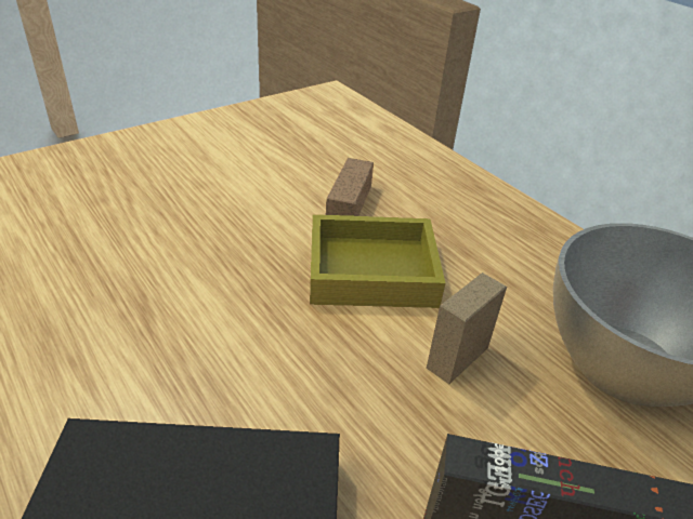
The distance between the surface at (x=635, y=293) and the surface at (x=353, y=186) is 22.4 cm.
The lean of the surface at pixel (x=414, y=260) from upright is 90°.
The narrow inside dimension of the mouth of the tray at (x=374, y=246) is 6.4 cm.
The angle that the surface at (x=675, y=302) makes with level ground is 62°.
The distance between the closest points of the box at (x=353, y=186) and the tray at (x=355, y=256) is 1.4 cm.
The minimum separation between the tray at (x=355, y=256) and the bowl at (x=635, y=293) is 7.0 cm.
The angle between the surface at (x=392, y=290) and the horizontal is 90°.
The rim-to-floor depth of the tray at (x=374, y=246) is 1.7 cm.
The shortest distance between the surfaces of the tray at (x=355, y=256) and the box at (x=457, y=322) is 2.9 cm.
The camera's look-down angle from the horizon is 39°.
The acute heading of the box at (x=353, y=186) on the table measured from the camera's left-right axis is 76°.
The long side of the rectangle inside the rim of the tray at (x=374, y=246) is 8.0 cm.
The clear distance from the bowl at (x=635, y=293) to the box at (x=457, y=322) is 2.9 cm.
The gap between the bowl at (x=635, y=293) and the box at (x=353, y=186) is 16.4 cm.
